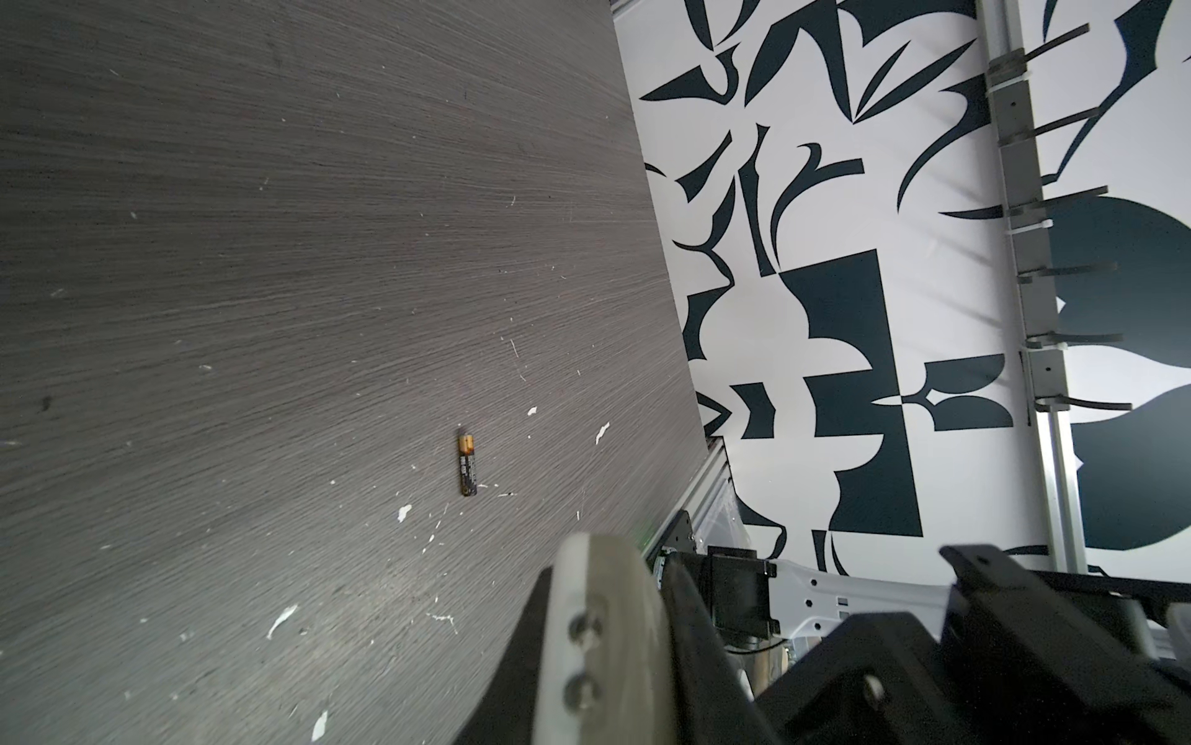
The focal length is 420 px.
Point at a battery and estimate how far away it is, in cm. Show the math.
Location: (469, 485)
Edge pixels: (465, 429), (469, 495)
Apparent span = √((469 − 465)² + (495 − 429)²) = 66 px
Physical span ≈ 4.7 cm
Distance = focal length × physical span / apparent span = 420 × 4.7 / 66 = 29.9 cm
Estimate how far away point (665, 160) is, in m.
0.71
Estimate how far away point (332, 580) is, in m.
0.24
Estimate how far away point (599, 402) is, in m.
0.48
